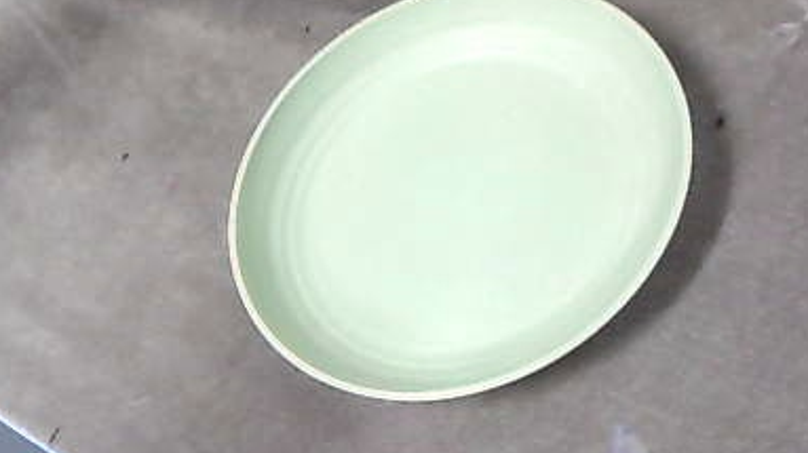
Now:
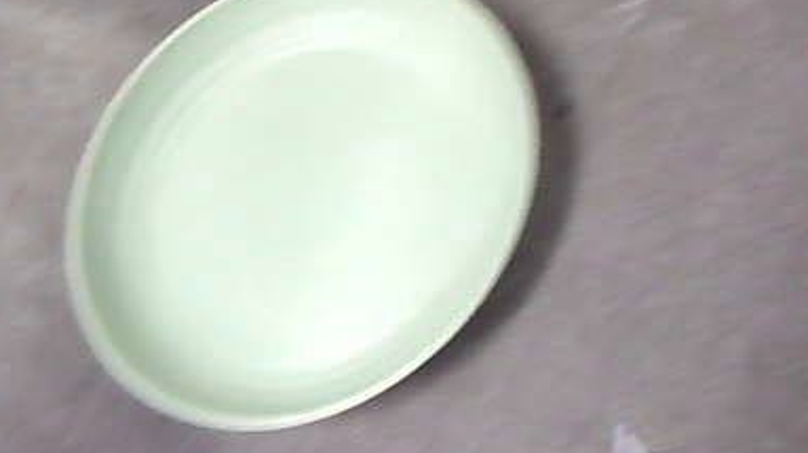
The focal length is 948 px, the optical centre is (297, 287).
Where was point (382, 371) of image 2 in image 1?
[534, 354]
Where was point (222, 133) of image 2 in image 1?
[378, 135]
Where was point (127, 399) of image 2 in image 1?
[275, 375]
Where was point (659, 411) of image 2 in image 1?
out of view
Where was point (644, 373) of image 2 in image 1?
[797, 370]
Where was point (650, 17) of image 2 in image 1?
out of view
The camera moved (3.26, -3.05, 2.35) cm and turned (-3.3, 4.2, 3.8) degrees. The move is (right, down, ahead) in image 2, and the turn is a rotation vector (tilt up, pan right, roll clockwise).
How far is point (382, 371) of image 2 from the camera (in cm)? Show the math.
In image 1: (534, 354)
Lens distortion: small
Corrected for the turn = (534, 354) rotated by (3.3, -4.2, -3.8) degrees = (463, 285)
Shift in y = 285 − 371 = -86 px
Pixels from centre = 285 − 287 = -2 px
Depth = (focal length × move down − pixels from centre × move ahead) ÷ shift = (948 × (-3.05) − (-2) × 2.35) ÷ (-86) = (-2891.4 − (-4.7)) ÷ (-86) = -2886.7 ÷ (-86) = 33.6 cm
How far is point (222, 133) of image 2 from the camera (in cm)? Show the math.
In image 1: (378, 135)
Lens distortion: small
Corrected for the turn = (378, 135) rotated by (3.3, -4.2, -3.8) degrees = (297, 76)
Shift in x = 297 − 222 = 75 px
Pixels from centre = 297 − 297 = 0 px
Depth = (focal length × move right − pixels from centre × move ahead) ÷ shift = (948 × 3.26 − 0 × 2.35) ÷ 75 = (3090.48 − 0) ÷ 75 = 3090.48 ÷ 75 = 41.2 cm
